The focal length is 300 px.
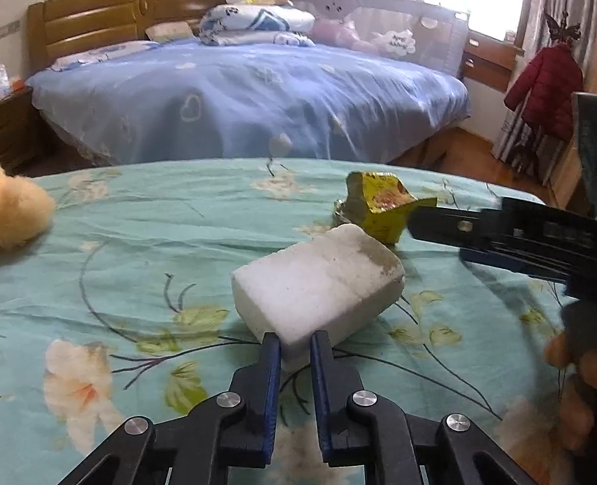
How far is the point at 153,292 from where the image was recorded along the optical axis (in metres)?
0.183

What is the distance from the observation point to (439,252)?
0.240 meters

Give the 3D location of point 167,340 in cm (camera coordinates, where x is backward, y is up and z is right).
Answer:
(-15.8, -5.4, -7.3)

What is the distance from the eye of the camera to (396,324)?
0.601 feet

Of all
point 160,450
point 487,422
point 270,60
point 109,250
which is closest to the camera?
point 160,450

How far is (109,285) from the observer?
18.3 cm

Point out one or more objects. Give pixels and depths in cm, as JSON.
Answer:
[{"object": "dirty white foam block", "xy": [321, 284], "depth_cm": 14.4}, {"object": "teal flowered bedspread", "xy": [143, 242], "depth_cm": 21.8}, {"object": "blue bed", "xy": [252, 99], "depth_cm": 41.0}]

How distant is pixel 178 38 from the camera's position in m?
1.784

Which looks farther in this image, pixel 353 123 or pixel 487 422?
pixel 353 123

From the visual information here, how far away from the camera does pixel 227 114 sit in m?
0.379

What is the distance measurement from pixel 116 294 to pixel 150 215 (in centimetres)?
8.7

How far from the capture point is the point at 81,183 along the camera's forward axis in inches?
11.15

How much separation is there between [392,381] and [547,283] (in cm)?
20.6

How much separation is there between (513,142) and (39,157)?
321.6cm

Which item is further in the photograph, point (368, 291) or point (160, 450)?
point (368, 291)

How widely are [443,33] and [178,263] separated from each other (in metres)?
2.083

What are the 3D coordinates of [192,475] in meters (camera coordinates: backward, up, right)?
(-0.047, -0.046, -0.022)

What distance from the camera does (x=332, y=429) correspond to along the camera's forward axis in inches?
2.70
